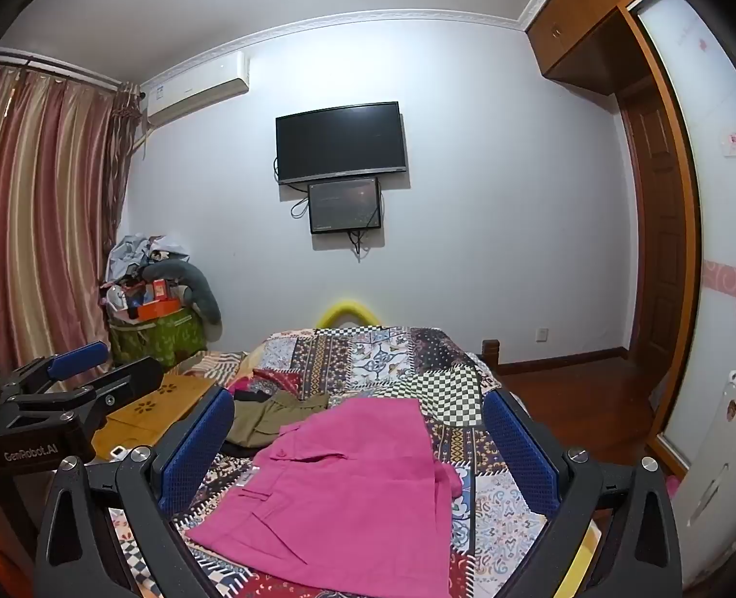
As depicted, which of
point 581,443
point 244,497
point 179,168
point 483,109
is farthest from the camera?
point 179,168

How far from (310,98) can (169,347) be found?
173.0 centimetres

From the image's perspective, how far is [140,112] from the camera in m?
1.53

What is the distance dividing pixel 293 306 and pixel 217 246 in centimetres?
65.1

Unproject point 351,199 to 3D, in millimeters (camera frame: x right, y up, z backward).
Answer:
(-90, 546, -1581)

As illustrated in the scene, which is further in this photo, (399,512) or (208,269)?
(208,269)

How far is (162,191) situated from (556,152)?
2.75m

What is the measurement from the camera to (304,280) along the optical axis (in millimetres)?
1764

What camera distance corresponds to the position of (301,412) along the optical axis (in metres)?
0.67

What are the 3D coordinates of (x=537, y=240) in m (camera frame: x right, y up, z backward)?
(1.063, 0.369, -1.634)

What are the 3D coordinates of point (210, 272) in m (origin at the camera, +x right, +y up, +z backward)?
(-1.042, 0.180, -1.785)

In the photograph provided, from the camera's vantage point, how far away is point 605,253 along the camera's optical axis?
160.7 centimetres

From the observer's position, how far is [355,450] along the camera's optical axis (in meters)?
0.48

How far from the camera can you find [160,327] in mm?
1391

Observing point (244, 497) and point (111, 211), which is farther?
point (111, 211)

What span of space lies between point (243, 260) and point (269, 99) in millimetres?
1085

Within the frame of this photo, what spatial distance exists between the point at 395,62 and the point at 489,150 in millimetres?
821

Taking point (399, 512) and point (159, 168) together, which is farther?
point (159, 168)

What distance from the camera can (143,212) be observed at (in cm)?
173.0

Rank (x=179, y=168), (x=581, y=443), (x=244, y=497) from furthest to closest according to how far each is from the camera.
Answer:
(x=179, y=168), (x=581, y=443), (x=244, y=497)

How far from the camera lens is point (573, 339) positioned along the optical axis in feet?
5.76

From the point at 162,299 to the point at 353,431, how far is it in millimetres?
1537

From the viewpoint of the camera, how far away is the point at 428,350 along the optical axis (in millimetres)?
870
